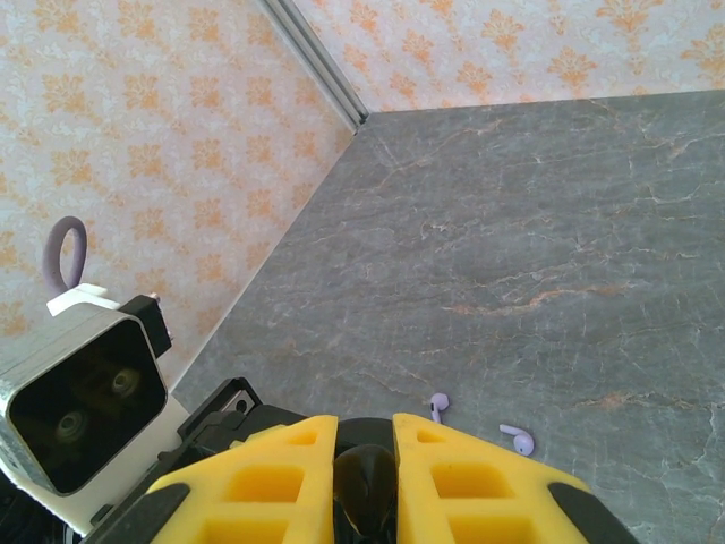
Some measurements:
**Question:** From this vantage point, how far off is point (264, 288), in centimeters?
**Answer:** 68.8

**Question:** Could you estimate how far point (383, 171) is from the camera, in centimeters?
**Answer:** 68.9

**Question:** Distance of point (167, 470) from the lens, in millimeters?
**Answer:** 153

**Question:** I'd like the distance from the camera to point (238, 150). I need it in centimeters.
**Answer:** 74.5

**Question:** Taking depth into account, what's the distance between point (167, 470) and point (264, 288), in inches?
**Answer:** 21.4

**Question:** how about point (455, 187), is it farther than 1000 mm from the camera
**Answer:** No.

